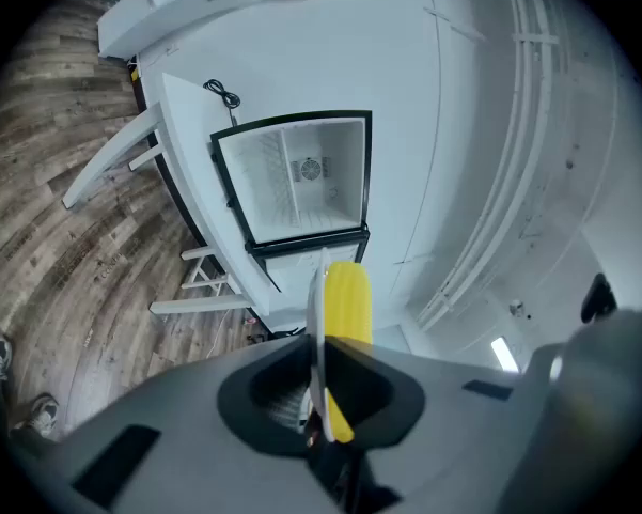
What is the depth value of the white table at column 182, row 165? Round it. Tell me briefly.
Its depth is about 27 cm.
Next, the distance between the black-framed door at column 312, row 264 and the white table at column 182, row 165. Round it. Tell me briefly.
I get 59 cm.
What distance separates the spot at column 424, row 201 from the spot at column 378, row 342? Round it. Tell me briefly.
Best guess: 246 cm.
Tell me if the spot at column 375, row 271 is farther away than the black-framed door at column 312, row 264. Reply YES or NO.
YES
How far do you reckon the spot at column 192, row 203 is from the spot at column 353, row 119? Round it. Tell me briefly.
Estimated: 49 cm.
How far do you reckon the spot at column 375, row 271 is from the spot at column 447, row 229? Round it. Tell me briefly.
My estimate is 106 cm.
